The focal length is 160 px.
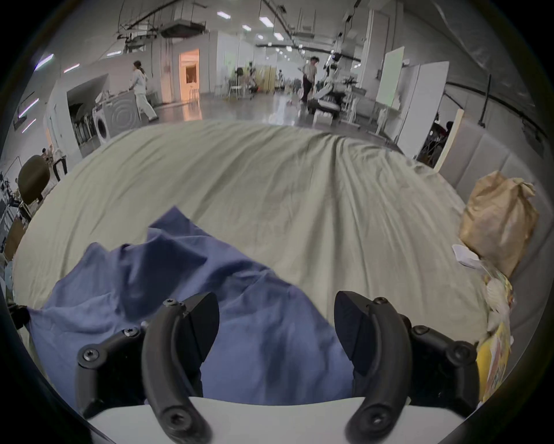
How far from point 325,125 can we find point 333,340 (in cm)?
307.3

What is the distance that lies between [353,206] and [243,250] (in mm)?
207

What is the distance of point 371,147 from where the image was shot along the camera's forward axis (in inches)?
21.25

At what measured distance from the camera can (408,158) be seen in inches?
21.29

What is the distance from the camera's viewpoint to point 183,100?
4542 mm

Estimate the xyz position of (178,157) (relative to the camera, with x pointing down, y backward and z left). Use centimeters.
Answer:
(-16.6, -35.3, 25.6)

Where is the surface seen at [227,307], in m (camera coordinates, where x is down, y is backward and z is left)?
(0.085, -0.145, 0.050)

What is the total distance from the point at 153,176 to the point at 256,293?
1.115ft

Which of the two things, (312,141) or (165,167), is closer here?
(165,167)

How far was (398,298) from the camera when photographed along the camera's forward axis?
164 millimetres

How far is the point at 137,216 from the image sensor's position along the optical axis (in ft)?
0.704

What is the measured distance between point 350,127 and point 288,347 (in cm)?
354.6

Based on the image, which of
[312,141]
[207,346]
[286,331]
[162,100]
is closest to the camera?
[207,346]

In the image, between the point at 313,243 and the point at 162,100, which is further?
the point at 162,100

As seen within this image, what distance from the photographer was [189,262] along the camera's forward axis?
16.9 cm

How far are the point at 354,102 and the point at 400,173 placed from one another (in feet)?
11.573

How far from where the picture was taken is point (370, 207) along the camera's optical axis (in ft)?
0.922

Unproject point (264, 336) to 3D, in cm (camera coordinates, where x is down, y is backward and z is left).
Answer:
(10.7, -13.0, 1.2)

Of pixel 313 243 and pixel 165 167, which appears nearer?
pixel 313 243

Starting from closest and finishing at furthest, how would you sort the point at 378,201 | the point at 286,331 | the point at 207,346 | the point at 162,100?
the point at 207,346 < the point at 286,331 < the point at 378,201 < the point at 162,100

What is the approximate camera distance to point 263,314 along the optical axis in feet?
0.476

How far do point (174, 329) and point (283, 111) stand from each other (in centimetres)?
398.5

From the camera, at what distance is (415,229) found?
253 millimetres
